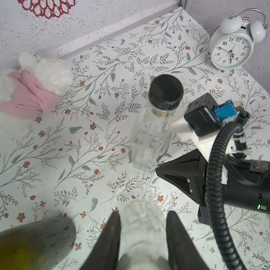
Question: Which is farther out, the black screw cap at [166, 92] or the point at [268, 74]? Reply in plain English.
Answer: The point at [268, 74] is the more distant one.

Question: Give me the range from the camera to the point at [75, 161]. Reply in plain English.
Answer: 37.0 cm from the camera.

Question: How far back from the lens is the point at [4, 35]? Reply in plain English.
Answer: 39.1 cm or so.

